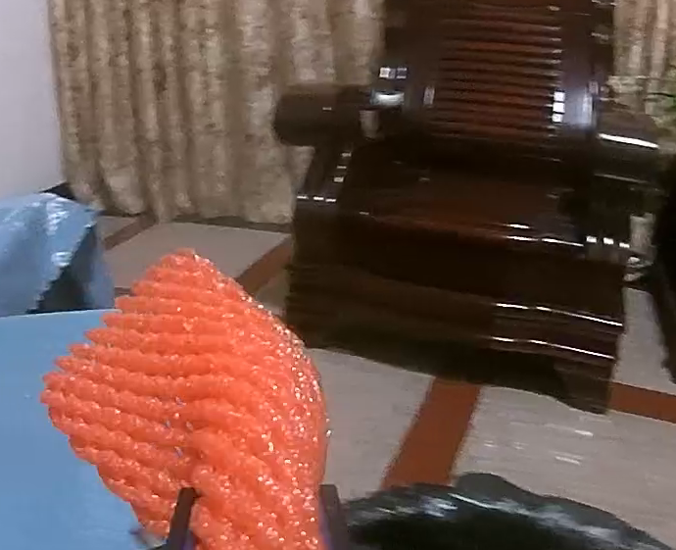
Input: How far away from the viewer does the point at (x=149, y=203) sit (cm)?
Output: The point at (x=149, y=203) sits about 254.2 cm away.
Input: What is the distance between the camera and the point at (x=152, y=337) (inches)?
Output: It's about 6.2 in away.
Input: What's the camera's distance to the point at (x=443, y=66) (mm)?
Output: About 1741 mm from the camera.
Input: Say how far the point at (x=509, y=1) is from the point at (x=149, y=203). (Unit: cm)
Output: It's about 170.0 cm.
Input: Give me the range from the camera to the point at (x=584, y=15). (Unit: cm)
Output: Somewhere near 154.4 cm.
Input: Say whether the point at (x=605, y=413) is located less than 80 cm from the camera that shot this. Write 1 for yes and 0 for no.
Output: 0
